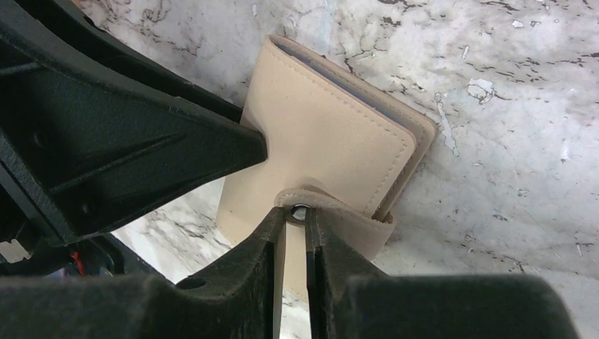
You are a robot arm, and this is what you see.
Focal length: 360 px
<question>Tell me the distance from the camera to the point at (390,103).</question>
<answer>Approx. 130 millimetres</answer>
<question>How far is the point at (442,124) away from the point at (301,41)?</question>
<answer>Approx. 66 millimetres</answer>
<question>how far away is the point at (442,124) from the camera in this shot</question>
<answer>Approx. 125 millimetres</answer>
